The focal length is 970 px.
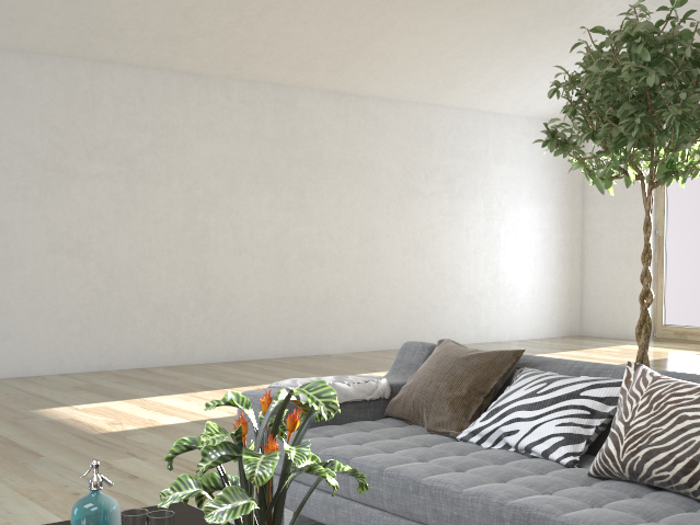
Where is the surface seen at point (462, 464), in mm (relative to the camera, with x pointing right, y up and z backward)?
(355, -634, -3029)

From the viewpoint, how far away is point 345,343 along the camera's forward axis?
10.4 metres

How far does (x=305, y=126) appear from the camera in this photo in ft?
33.2

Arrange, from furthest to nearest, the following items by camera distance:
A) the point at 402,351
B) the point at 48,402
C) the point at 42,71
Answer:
the point at 42,71
the point at 48,402
the point at 402,351

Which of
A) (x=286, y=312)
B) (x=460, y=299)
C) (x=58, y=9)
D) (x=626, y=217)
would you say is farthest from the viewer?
(x=626, y=217)

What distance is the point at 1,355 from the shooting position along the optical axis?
27.1 feet

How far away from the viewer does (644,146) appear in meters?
3.56

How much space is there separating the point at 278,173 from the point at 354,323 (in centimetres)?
184

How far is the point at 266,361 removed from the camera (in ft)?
31.6

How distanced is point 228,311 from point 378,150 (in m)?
2.54

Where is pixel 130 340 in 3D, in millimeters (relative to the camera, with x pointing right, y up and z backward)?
(-2018, -719, -8958)

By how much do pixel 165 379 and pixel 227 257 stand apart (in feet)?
5.78

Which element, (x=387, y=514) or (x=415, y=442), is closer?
(x=387, y=514)

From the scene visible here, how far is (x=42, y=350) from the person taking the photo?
333 inches

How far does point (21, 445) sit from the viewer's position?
5.37 metres

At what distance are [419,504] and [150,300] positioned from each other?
21.5ft

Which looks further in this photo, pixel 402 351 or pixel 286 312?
pixel 286 312

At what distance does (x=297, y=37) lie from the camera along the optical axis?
9128 millimetres

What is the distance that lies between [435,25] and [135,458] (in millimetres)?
5868

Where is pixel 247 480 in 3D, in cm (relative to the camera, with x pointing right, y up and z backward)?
(-21, -44, -193)

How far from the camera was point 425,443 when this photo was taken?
339 cm

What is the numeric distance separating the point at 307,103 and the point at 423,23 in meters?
1.50

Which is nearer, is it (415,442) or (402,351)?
(415,442)
